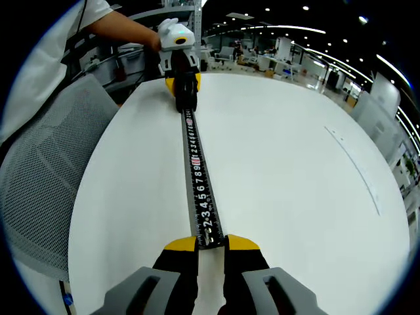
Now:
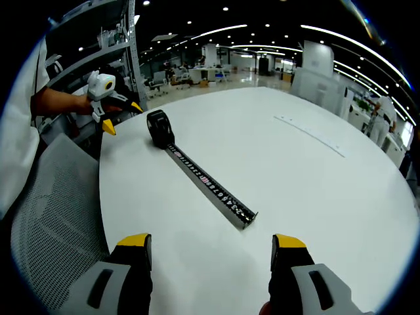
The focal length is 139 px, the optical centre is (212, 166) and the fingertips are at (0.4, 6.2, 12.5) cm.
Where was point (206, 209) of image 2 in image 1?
[177, 200]
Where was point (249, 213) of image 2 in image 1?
[218, 234]
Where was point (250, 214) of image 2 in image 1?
[217, 236]
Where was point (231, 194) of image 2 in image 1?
[213, 195]
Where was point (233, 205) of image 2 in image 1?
[206, 210]
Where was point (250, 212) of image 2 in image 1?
[220, 233]
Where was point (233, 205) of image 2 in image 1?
[207, 211]
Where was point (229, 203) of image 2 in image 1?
[203, 205]
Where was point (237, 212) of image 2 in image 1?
[204, 224]
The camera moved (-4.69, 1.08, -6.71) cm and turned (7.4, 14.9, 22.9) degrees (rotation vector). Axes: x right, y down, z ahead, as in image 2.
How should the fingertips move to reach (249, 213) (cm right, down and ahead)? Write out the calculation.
Match in image 1: (218, 234)
Lens distortion: small
Corrected for the turn = (218, 234) rotated by (-7.4, -14.9, -22.9) degrees = (213, 256)
Disparity in y = 256 - 213 = 43 px
Pixels from centre = 256 - 166 = 90 px
Depth = (focal length * move down - pixels from centre * move ahead) / disparity = (139 * 1.08 - 90 * (-6.71)) / 43 = (150.12 - (-603.9)) / 43 = 754.02 / 43 = 17.5 cm
Right of the camera: about 5.1 cm
Down from the camera: about 6.4 cm
From the fingertips = (right, down, depth) - fingertips = (5.1, 6.4, 17.5) - (0.4, 6.2, 12.5) = (4.7, 0.2, 5.0) cm
Is that point where the fingertips would close? no
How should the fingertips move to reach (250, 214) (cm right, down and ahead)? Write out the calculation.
Match in image 1: (217, 236)
Lens distortion: small
Corrected for the turn = (217, 236) rotated by (-7.4, -14.9, -22.9) degrees = (213, 259)
Disparity in y = 259 - 214 = 45 px
Pixels from centre = 259 - 166 = 93 px
Depth = (focal length * move down - pixels from centre * move ahead) / disparity = (139 * 1.08 - 93 * (-6.71)) / 45 = (150.12 - (-624.03)) / 45 = 774.15 / 45 = 17.2 cm
Right of the camera: about 5.1 cm
Down from the camera: about 6.5 cm
From the fingertips = (right, down, depth) - fingertips = (5.1, 6.5, 17.2) - (0.4, 6.2, 12.5) = (4.7, 0.3, 4.7) cm
Is that point where the fingertips would close? no
